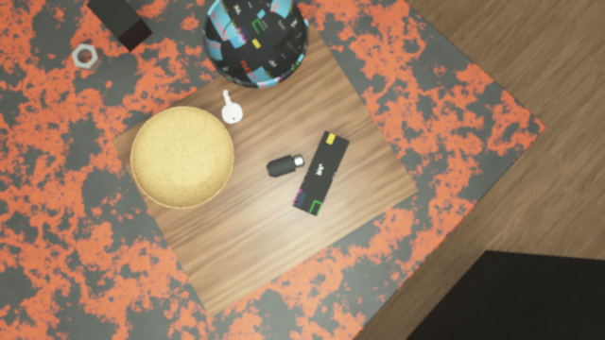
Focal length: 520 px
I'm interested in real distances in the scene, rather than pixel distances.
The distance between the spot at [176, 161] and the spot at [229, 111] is 9.8 centimetres.
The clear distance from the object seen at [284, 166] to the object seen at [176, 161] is 4.3 centimetres.
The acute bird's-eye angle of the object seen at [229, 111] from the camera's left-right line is 72 deg.
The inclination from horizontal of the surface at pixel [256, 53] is 0 deg.
